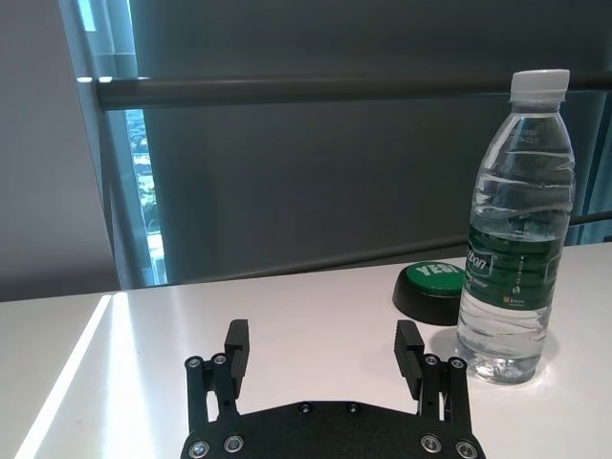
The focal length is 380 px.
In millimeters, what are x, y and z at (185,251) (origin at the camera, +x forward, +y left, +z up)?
(888, 277, -55)

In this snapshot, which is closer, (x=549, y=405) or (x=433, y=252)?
(x=549, y=405)

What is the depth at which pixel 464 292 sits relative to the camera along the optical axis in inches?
11.43

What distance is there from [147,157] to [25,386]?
58.8 centimetres

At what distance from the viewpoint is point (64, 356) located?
1.067 feet

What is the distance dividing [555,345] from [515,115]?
209 millimetres

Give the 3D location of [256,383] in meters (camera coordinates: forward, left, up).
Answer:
(0.290, 0.036, -0.120)

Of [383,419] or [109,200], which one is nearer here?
[383,419]

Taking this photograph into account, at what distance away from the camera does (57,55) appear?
377 mm

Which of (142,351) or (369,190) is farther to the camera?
(369,190)

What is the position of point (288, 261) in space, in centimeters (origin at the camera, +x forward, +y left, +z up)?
(96.4, 3.7, -8.4)

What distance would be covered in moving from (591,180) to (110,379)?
4.615 feet

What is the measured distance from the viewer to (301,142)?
871 mm

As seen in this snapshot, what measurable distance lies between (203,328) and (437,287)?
0.228 meters

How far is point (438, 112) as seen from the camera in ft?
3.071

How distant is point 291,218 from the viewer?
3.045 ft

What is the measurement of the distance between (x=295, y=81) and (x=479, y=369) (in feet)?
1.630

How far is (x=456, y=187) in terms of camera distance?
3.371 ft

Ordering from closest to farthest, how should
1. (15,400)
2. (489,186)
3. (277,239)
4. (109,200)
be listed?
(489,186) → (15,400) → (109,200) → (277,239)

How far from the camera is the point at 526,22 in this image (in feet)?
3.039

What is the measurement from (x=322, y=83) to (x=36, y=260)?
1.581ft

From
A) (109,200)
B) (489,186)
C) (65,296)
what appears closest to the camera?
(489,186)

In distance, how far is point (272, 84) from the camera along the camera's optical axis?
59.8cm
